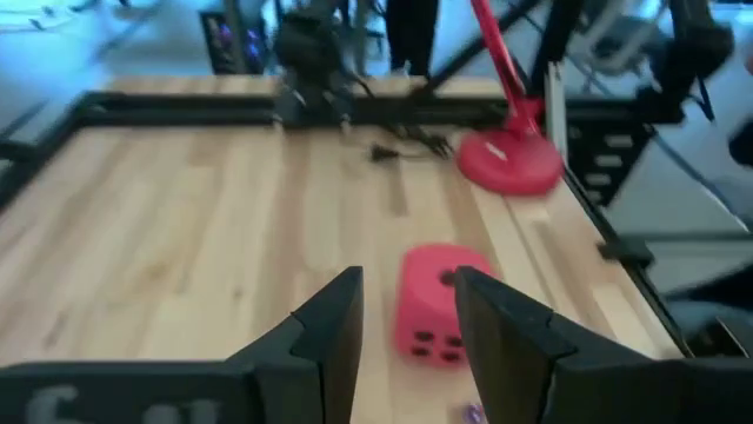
Do you know how far the fingertips are from the pink die near 427,329?

200mm

